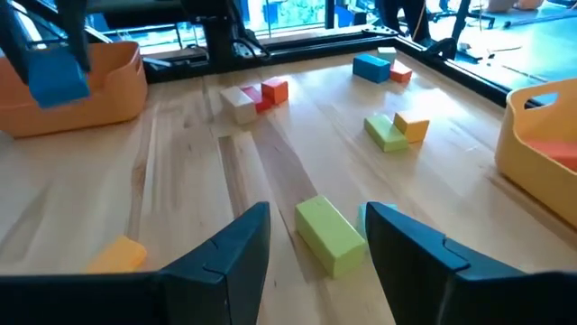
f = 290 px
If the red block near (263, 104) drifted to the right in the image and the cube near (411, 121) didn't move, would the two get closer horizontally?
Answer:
yes
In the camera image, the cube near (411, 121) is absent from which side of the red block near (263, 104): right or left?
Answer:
left
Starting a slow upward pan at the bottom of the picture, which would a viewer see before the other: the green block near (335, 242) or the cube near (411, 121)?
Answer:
the green block
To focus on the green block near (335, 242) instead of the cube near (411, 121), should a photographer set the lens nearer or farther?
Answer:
nearer
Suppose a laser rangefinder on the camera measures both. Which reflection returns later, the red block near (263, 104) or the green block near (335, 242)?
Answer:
the red block
